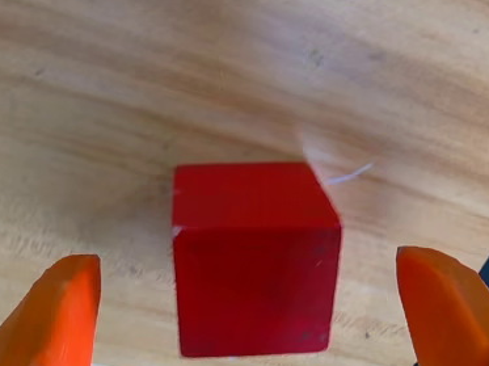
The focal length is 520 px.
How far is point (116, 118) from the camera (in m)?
0.145
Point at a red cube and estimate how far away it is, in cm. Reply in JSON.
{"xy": [254, 224], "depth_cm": 11.8}
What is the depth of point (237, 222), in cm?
11.9
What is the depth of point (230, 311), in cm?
12.7
